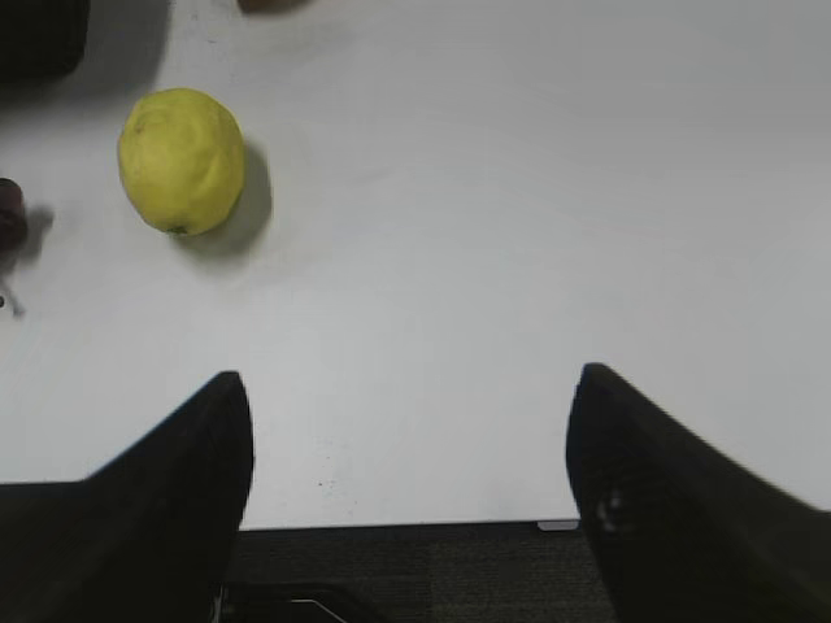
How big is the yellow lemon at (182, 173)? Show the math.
True span ≈ 8.0 cm
Edge pixels: (182, 88), (182, 235)
Apparent span = 235 − 88 = 147 px
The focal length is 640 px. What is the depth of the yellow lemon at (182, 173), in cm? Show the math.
Depth = focal length × true span / apparent span = 640 × 8.0 / 147 = 34.8 cm
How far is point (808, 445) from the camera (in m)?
0.296
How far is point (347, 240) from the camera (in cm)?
37.3
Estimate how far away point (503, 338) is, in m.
0.337
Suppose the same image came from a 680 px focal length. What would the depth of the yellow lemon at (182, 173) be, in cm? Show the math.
Depth = focal length × true span / apparent span = 680 × 8.0 / 147 = 37.0 cm
